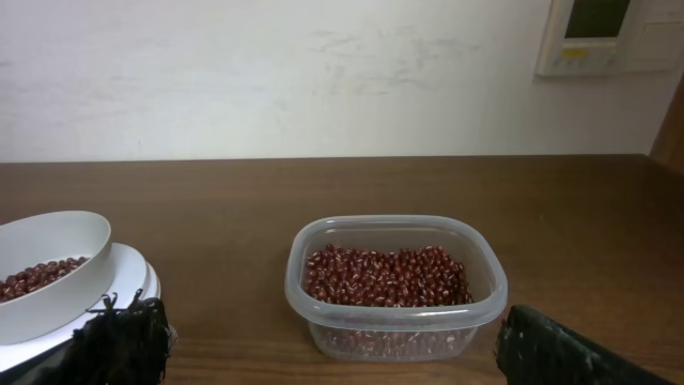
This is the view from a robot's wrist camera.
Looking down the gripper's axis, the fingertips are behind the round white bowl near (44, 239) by 192 mm.
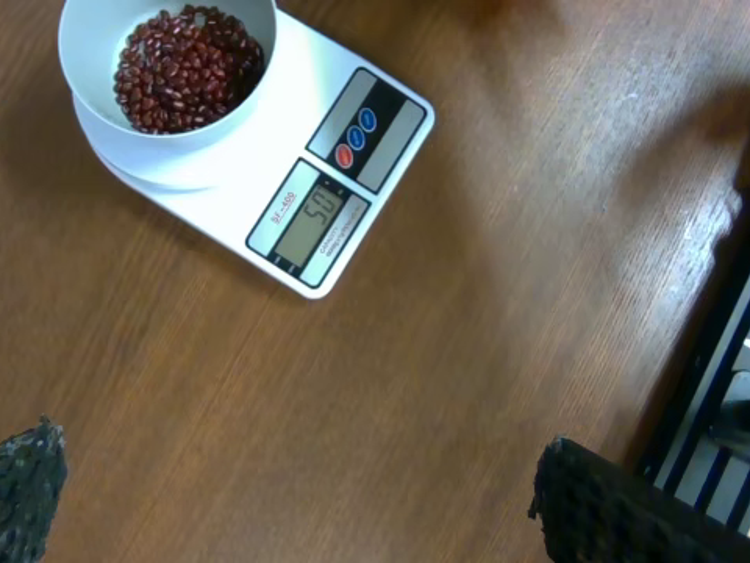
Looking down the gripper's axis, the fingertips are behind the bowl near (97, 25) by 260 mm.
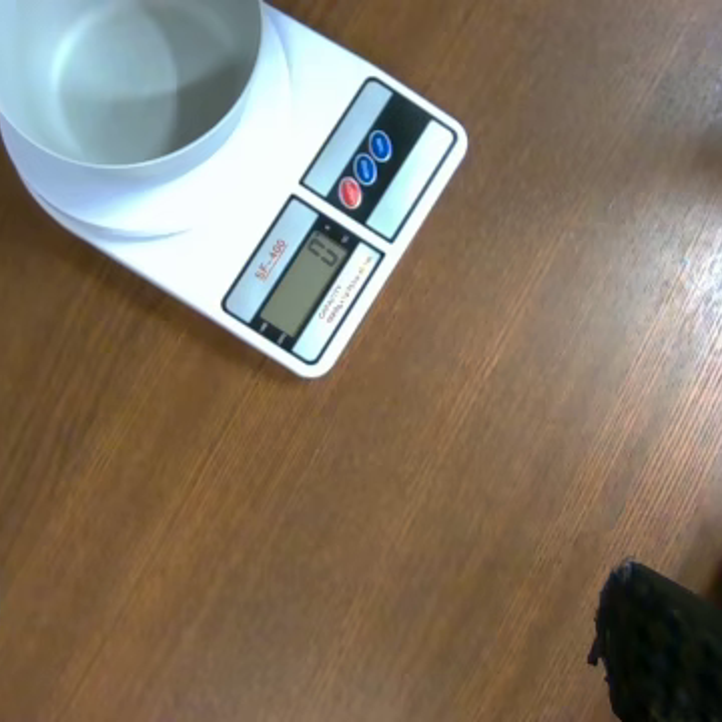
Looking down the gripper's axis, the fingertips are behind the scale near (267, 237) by 246 mm.
